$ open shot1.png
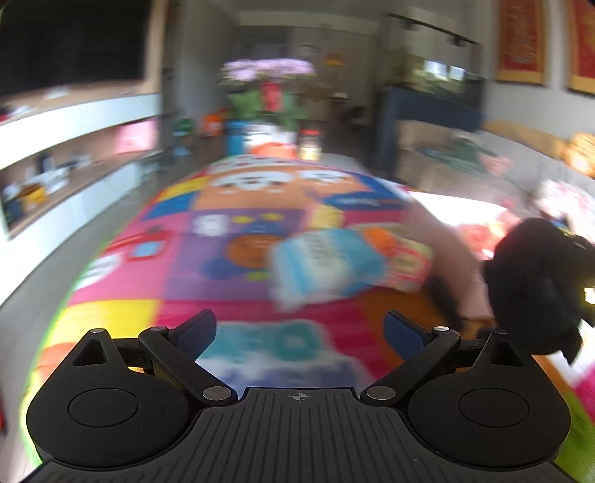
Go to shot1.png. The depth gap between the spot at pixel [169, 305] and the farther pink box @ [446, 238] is 46 mm.
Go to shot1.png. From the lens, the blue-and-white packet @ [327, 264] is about 250 mm away.
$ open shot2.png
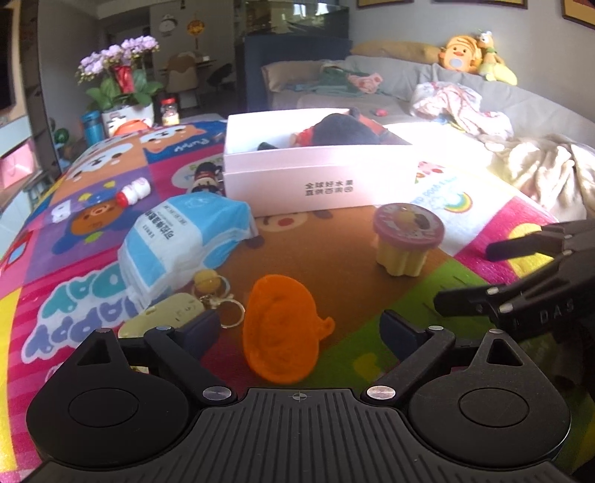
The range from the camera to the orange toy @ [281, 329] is 137 mm.
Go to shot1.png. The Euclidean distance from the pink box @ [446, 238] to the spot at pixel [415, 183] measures 1569 mm.
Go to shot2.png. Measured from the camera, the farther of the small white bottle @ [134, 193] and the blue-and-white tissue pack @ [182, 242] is the small white bottle.
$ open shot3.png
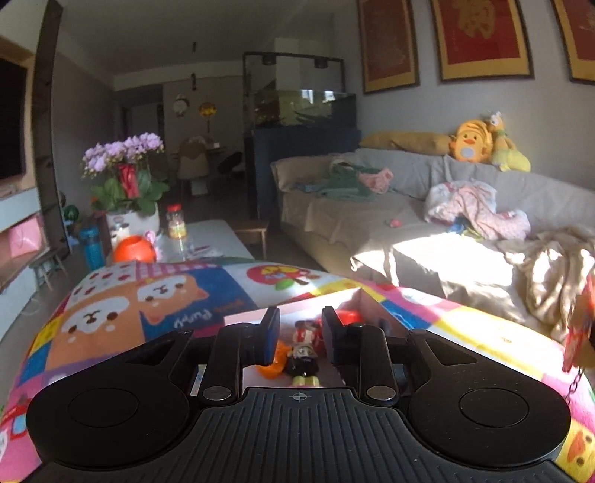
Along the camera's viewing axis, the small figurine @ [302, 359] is 287 mm out.
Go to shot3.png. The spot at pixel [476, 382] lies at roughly 56 mm from the camera.
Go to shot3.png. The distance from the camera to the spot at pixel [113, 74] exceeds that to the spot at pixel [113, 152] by 2784 mm.
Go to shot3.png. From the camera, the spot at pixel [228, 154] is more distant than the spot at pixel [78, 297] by 3633 mm.
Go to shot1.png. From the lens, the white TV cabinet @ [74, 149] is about 1400 mm away.
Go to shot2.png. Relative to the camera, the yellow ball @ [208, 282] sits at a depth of 184 mm.
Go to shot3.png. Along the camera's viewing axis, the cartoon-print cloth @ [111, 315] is 389 mm out.
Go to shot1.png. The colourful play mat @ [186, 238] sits 344 mm from the camera.
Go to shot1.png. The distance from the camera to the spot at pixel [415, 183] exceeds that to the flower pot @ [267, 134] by 562 mm.
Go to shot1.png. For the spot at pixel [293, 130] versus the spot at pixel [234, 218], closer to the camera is the spot at pixel [234, 218].
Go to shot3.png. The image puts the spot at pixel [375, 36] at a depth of 1795 mm.
